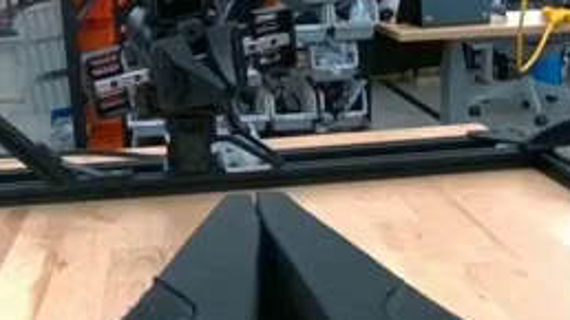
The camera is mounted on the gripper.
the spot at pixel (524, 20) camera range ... 232.0 cm
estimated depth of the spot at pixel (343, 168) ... 77.9 cm
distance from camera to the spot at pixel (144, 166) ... 79.0 cm
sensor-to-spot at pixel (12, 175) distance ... 76.3 cm
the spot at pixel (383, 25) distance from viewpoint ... 230.0 cm
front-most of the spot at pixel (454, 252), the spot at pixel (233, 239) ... The spot at pixel (233, 239)
